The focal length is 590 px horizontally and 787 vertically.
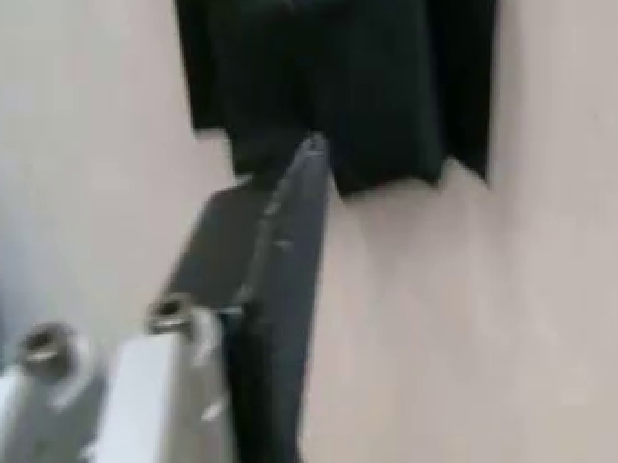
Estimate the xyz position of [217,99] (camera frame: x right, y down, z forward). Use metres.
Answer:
(-0.079, -0.088, 0.535)

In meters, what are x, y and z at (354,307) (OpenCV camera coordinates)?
(0.046, 0.055, 0.584)

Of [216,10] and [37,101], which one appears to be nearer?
[216,10]

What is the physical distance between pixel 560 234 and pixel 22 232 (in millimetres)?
631

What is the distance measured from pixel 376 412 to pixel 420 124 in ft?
0.857

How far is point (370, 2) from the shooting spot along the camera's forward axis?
16.98 inches

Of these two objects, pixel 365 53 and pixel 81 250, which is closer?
pixel 365 53

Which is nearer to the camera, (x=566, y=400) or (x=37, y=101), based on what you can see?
(x=566, y=400)

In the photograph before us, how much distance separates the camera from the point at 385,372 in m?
0.592

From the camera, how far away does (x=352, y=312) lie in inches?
23.10

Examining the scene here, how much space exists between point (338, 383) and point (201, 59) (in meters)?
0.278

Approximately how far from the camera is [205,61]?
523 mm

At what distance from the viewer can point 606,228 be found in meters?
0.433

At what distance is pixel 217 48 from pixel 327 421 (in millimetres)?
318

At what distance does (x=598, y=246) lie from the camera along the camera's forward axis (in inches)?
17.35

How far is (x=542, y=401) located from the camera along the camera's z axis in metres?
0.516

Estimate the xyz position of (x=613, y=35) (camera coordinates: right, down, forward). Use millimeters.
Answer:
(214, -104, 384)

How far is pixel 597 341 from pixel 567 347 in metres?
0.025

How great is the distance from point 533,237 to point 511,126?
0.244 ft

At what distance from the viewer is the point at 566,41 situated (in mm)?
402

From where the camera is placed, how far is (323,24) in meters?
0.451
